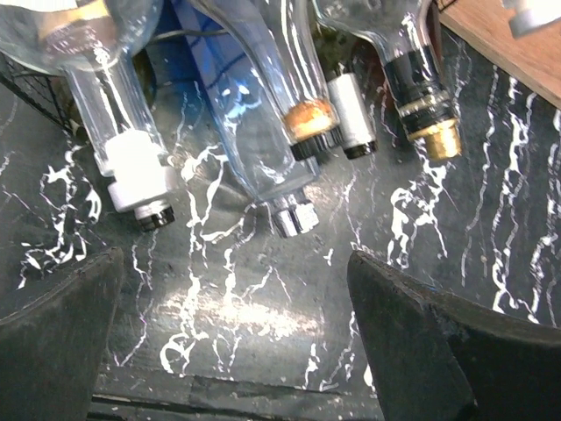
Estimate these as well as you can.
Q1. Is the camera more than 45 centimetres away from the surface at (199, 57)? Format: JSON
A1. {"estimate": false}

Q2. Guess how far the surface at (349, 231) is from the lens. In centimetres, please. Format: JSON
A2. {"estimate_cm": 39.0}

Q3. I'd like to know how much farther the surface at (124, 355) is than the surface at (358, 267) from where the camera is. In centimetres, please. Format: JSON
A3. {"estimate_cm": 17.9}

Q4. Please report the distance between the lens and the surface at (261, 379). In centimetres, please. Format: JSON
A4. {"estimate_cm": 36.0}

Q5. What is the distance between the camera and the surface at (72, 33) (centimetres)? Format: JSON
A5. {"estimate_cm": 15.7}

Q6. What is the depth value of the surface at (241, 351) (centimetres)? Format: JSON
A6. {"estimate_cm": 35.4}

